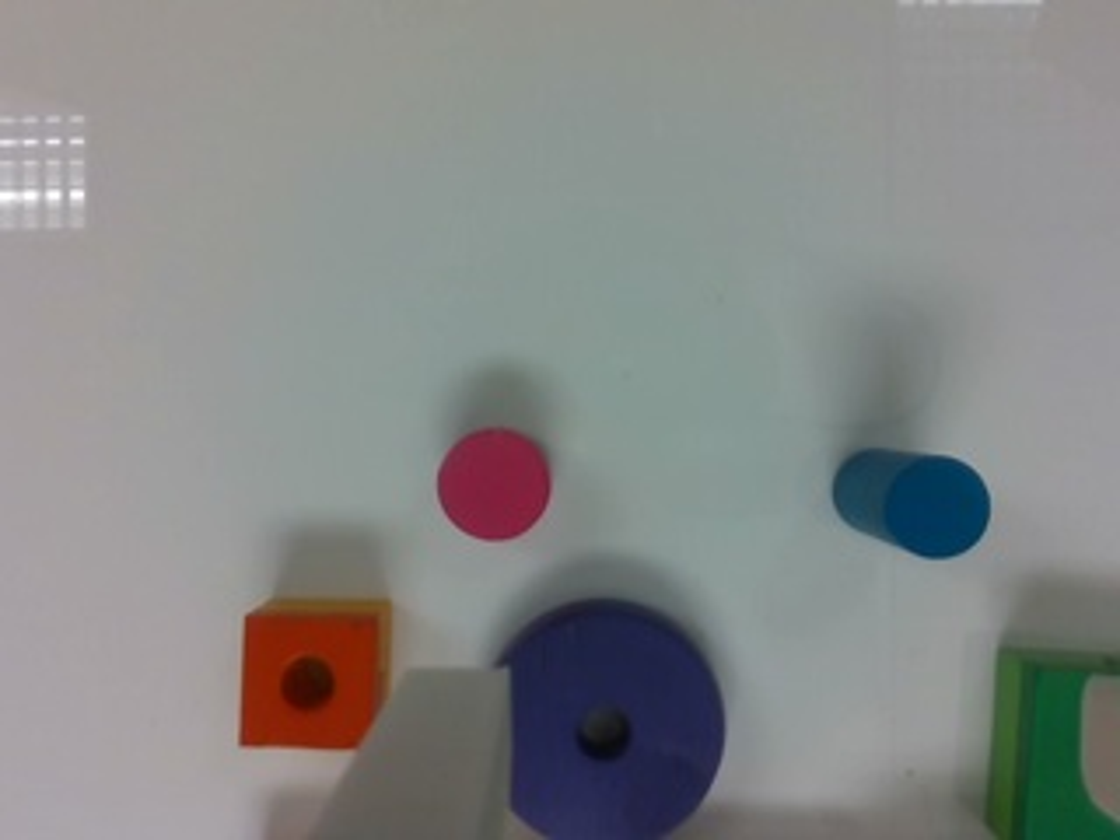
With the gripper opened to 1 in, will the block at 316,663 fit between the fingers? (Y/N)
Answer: N.
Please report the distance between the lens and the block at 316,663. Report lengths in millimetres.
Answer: 347 mm.
